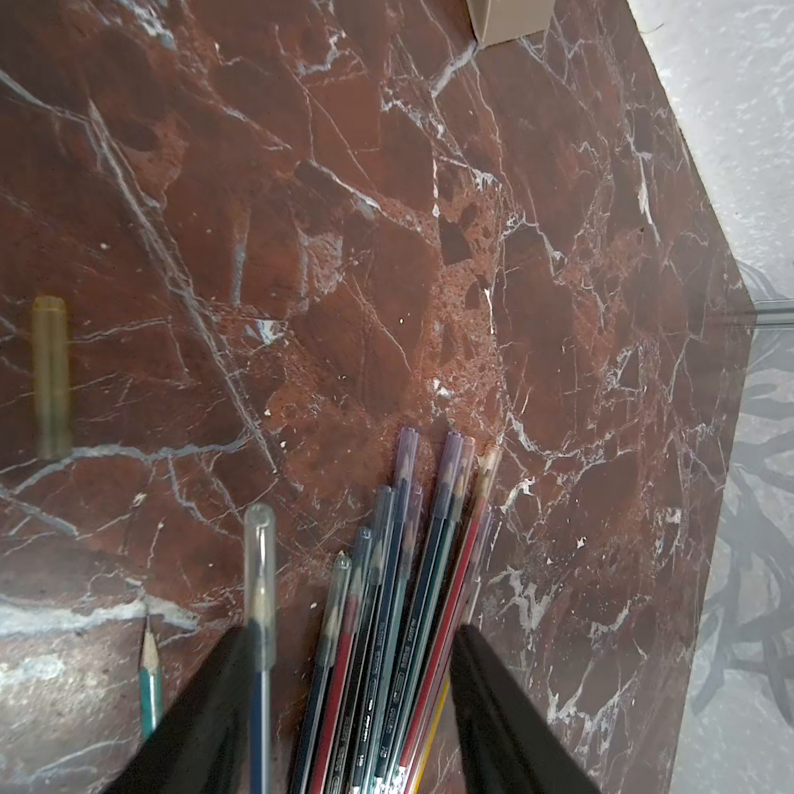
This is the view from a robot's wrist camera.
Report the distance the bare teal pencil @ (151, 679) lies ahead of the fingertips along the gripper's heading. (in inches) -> 1.6 inches
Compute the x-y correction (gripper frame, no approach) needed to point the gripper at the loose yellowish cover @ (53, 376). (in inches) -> 3.7 inches left, then 1.2 inches up
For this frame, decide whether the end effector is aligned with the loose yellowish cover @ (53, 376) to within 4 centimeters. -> No
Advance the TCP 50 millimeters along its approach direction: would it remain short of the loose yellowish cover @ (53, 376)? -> Yes
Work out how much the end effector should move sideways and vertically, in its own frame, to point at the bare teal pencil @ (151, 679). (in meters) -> 0.075 meters left, then 0.076 meters down
